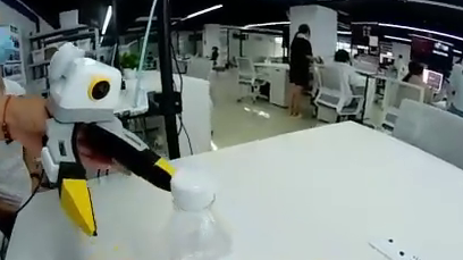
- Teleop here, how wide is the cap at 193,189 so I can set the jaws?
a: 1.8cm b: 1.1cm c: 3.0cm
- c
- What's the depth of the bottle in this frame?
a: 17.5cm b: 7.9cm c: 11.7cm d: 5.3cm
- a
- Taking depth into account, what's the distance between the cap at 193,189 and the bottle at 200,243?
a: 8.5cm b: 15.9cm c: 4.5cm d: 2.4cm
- c
